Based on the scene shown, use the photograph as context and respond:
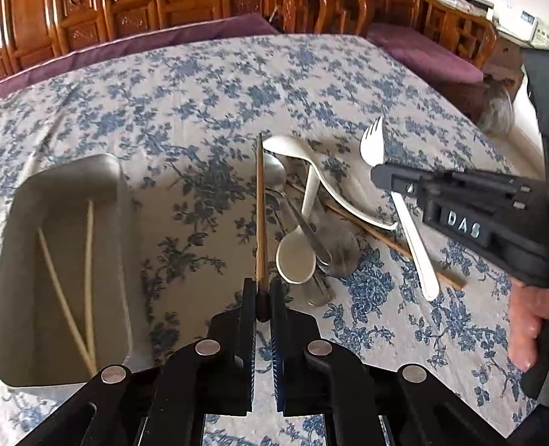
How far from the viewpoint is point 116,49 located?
84.5 centimetres

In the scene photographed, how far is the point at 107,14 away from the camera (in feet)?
2.838

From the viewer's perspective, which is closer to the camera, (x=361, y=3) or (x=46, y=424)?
(x=46, y=424)

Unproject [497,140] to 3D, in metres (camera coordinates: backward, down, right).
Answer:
(-1.365, -0.460, 1.298)

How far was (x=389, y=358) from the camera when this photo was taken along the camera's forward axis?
209 millimetres

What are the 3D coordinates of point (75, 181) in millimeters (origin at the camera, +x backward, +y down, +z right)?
(-259, -41, -202)

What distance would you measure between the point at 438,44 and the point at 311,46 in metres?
0.913

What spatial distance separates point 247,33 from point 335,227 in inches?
36.65

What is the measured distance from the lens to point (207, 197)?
298 mm

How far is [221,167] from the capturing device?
1.064 ft

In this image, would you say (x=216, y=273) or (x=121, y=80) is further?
(x=121, y=80)

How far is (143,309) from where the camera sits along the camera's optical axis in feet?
0.691

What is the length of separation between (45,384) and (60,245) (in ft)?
0.450

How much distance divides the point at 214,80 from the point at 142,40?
2.346 ft

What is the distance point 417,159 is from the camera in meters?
0.359

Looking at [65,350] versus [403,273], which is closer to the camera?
[65,350]

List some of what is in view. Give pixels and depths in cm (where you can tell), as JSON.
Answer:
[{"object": "metal spoon", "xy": [303, 225], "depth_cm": 26.8}, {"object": "brown wooden chopstick", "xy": [260, 213]}, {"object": "grey metal tray", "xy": [17, 272], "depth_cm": 19.4}]

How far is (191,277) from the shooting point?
24.3cm
